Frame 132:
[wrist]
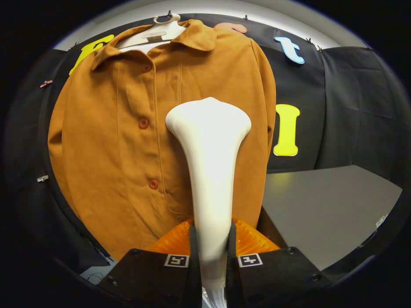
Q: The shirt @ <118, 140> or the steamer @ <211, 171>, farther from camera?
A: the shirt
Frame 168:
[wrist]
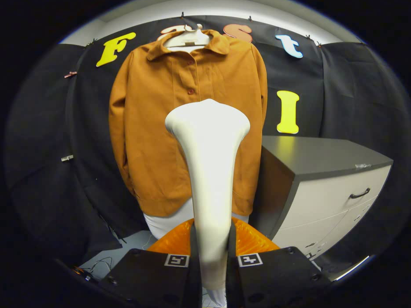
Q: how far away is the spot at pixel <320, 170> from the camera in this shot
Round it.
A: ~0.19 m
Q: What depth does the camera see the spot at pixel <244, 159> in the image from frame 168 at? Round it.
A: ~0.34 m
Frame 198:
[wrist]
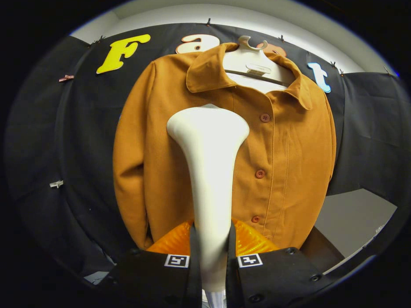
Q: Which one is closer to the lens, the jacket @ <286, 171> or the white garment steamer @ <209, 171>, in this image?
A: the white garment steamer
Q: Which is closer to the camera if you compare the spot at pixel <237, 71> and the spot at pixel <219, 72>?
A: the spot at pixel <219, 72>
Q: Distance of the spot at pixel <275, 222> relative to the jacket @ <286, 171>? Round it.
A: ~0.12 m
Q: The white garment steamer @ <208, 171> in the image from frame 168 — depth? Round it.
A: ~0.11 m
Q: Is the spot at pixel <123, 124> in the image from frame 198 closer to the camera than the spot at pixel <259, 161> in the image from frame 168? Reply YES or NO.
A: YES
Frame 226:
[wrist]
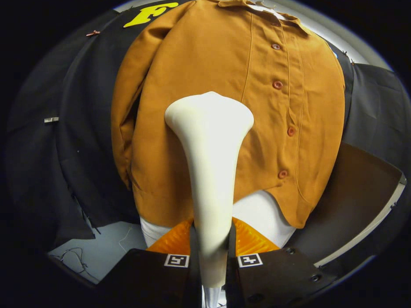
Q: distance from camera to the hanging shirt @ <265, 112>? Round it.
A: ~0.17 m
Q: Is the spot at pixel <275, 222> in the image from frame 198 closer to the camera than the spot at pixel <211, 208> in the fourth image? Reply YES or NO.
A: NO
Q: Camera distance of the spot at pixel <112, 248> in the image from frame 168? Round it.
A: ~0.92 m
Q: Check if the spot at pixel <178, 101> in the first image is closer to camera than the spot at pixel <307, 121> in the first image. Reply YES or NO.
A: YES
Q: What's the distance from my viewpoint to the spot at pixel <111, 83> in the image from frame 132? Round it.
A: ~0.16 m
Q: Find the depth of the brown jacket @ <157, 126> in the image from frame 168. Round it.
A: ~0.33 m
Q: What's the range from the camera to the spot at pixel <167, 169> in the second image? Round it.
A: ~0.36 m
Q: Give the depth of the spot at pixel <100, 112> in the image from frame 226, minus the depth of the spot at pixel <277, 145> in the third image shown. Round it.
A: 0.29 m
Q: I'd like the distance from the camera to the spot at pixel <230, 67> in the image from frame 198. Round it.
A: ~0.20 m
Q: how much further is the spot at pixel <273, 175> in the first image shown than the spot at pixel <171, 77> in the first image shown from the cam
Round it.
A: ~0.15 m
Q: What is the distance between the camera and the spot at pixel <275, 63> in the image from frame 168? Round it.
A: ~0.62 m
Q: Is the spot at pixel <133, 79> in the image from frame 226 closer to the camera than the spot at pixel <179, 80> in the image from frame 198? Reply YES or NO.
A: YES
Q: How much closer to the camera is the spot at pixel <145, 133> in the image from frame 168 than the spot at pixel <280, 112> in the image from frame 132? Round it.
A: 0.28 m
